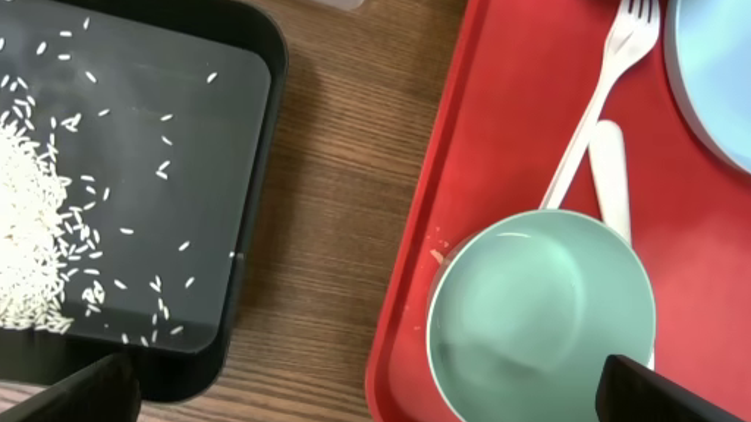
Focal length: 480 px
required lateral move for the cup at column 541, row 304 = right
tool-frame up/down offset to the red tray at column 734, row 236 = 3 inches down
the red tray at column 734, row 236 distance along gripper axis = 8 inches
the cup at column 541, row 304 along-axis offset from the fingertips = 6 inches
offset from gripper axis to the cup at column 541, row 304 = 4 inches right; 4 inches down
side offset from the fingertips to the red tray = 9 inches right
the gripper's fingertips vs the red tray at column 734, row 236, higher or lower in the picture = lower
